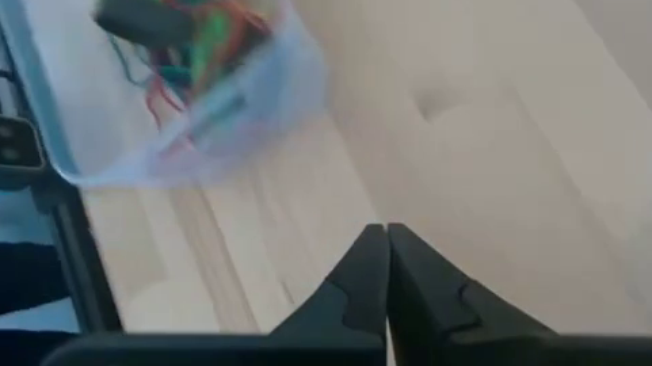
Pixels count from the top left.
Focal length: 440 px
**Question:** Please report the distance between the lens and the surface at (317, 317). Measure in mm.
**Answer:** It's roughly 62 mm from the lens.

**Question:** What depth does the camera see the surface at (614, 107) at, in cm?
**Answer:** Maybe 20.7 cm.

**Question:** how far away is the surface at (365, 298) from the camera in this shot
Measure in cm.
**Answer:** Around 6.8 cm.

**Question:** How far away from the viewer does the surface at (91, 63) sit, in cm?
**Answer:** Roughly 32.4 cm from the viewpoint.

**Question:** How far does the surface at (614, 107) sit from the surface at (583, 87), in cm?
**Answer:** They're about 1.7 cm apart.

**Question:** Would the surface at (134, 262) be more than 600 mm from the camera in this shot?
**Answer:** No.

